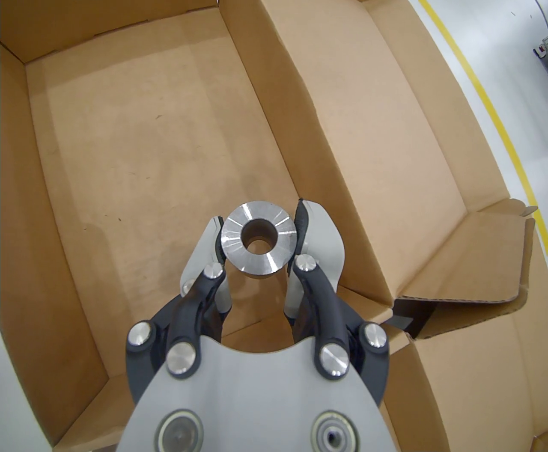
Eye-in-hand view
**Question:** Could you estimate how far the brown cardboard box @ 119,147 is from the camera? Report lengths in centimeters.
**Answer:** 17.3

